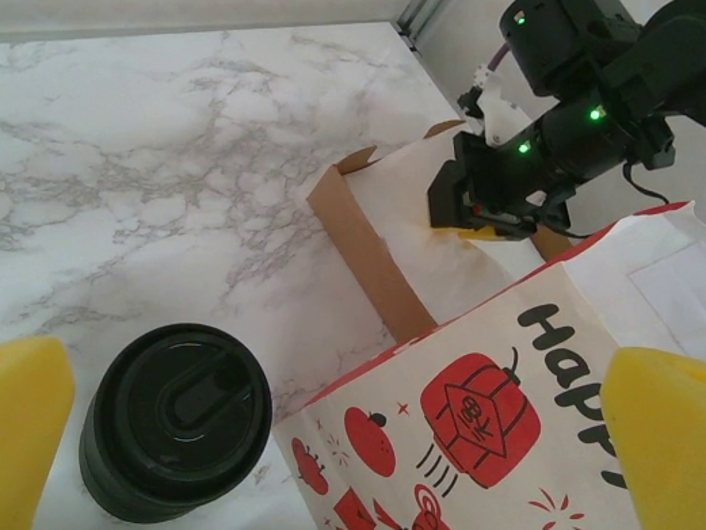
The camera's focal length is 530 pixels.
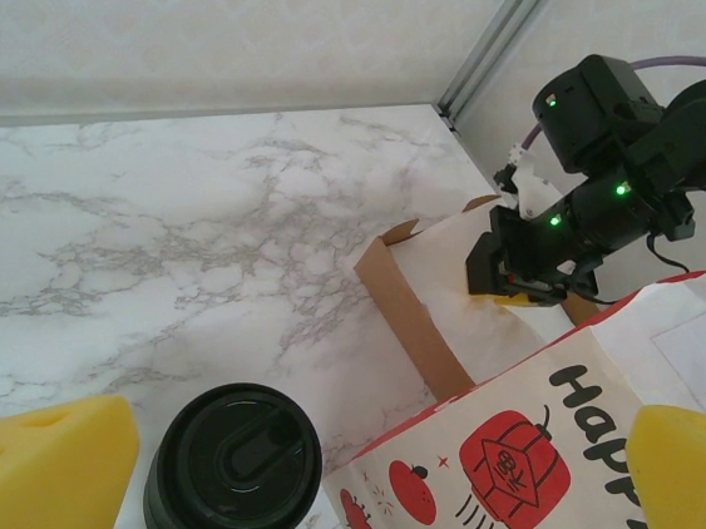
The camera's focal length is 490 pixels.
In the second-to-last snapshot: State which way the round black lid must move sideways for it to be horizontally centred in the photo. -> right
